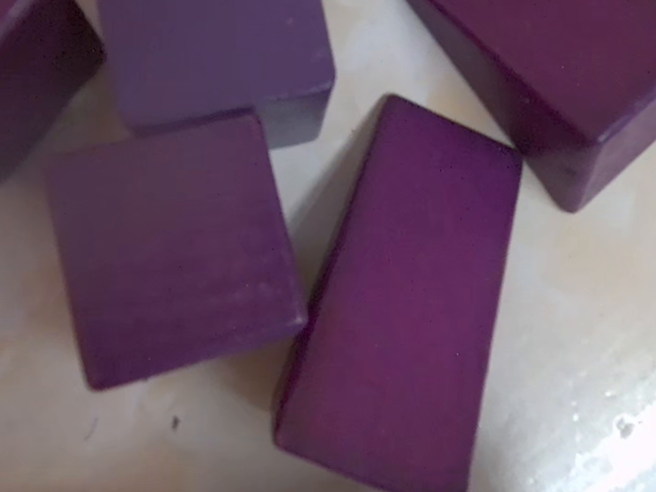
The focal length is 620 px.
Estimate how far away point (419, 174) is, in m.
0.108
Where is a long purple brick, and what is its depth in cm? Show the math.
Pixel: (381, 393)
Endpoints: (360, 481), (482, 135)
Apparent size = √((482 - 360)² + (481 - 135)²) = 367 px
Physical size ≈ 5.9 cm
Depth = focal length × physical size / apparent size = 620 × 5.9 / 367 = 10.0 cm
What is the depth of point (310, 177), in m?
0.116
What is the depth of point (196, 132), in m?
0.084
